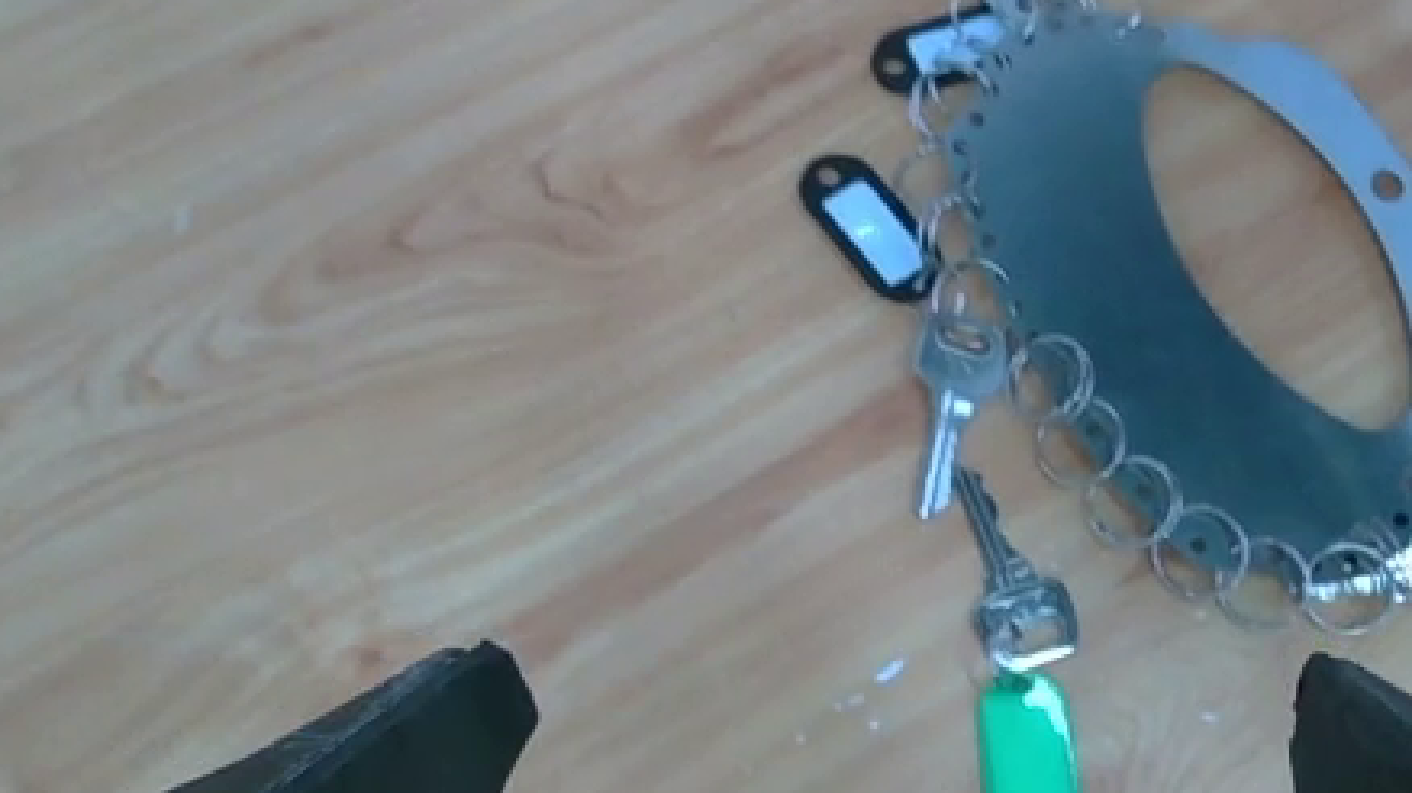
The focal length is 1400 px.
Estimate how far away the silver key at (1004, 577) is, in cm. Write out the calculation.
True size ≈ 5.1 cm
Opposite edges: (955, 478), (1047, 662)
Apparent size = √((1047 - 955)² + (662 - 478)²) = 206 px
Depth = focal length × true size / apparent size = 1400 × 5.1 / 206 = 34.7 cm
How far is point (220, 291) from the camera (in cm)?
35.6
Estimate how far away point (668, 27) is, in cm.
38.2
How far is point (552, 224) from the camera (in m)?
0.36
